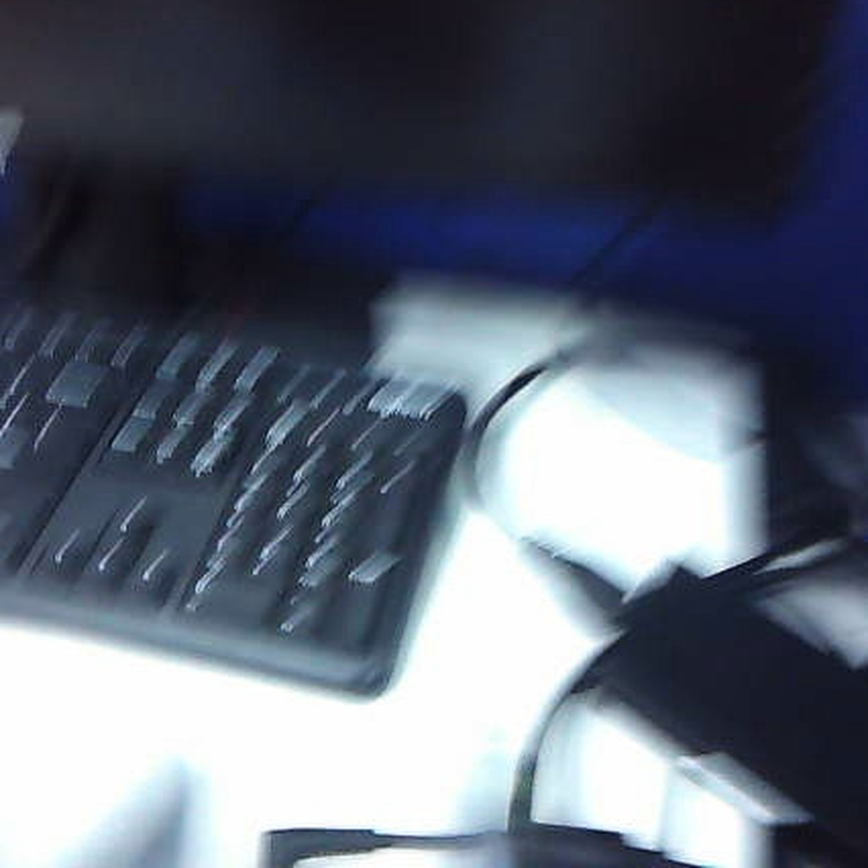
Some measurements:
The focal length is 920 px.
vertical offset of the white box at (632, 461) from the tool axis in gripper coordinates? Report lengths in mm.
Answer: The gripper should go 181mm down.
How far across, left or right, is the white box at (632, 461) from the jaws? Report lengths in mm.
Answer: Probably 104mm to the right.
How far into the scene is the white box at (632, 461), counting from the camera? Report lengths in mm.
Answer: It's 437mm away.
